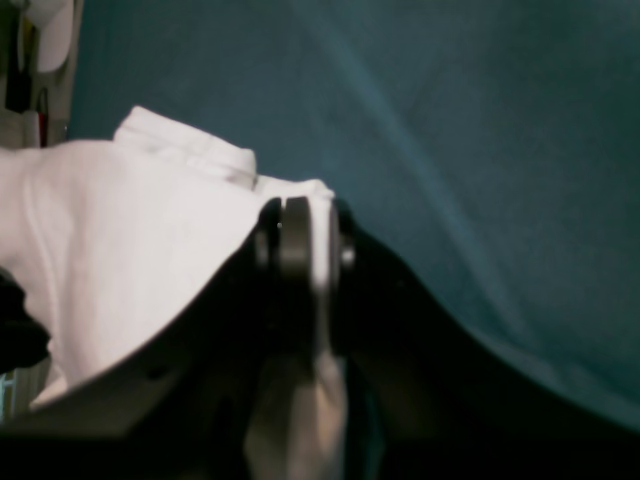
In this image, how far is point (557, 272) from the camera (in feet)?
0.29

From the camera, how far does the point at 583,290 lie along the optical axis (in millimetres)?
84

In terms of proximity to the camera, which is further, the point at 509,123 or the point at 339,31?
the point at 339,31

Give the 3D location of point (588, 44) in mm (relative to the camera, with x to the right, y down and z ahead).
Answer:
(63, -46, 86)

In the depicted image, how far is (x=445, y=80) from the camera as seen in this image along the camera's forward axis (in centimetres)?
11.1

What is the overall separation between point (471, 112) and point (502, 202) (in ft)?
0.09

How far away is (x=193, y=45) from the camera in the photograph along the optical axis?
228 mm

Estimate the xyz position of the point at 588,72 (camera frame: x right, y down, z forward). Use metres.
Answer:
(0.063, -0.039, 0.086)

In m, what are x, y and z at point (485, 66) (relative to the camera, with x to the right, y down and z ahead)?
(0.046, -0.049, 0.103)

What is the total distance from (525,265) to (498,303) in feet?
0.04

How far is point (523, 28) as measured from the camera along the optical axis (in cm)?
9.6

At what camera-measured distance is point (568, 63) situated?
0.09 m

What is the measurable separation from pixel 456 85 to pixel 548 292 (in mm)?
63

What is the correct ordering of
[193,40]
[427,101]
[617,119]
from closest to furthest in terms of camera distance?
[617,119] < [427,101] < [193,40]

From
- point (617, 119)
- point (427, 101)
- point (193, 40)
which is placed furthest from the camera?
point (193, 40)

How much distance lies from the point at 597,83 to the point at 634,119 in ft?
0.04

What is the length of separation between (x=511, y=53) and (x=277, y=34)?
107 millimetres

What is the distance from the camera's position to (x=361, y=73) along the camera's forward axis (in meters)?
0.13

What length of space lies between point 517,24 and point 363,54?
0.170 ft

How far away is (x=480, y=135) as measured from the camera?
0.337 ft

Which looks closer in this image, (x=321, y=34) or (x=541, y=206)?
(x=541, y=206)

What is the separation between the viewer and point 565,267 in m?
0.09
